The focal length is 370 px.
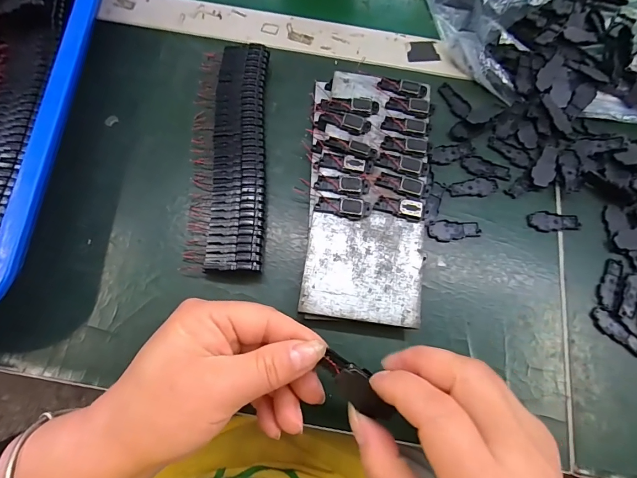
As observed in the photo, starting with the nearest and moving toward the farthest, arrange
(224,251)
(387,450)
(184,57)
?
(387,450), (224,251), (184,57)

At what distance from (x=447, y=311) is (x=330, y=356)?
0.104 m

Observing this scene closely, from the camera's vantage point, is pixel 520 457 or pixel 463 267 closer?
pixel 520 457

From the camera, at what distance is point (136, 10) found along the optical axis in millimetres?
338

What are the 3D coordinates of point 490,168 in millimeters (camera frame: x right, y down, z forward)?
(139, -57, 300)

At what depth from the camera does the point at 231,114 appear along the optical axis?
0.953 ft

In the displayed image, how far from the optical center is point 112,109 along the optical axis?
303 millimetres

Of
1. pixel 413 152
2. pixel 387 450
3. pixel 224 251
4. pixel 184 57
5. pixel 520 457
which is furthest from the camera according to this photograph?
pixel 184 57

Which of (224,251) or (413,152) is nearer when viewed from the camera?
(224,251)

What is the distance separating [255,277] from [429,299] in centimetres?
12.4

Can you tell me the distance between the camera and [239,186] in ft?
0.884

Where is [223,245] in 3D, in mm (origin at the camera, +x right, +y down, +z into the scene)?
(-65, 5, 257)

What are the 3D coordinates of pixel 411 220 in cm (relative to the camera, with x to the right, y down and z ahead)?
(6.6, -1.3, 26.5)

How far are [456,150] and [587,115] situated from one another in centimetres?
12.0

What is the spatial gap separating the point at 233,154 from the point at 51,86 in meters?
0.127

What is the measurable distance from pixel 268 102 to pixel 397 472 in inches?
10.87

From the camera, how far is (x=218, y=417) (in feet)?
0.559

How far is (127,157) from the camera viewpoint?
0.289 m

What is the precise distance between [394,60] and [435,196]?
0.135m

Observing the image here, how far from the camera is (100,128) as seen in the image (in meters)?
0.297

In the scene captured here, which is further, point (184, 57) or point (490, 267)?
point (184, 57)

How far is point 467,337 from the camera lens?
0.256 meters

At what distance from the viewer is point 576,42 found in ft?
1.128
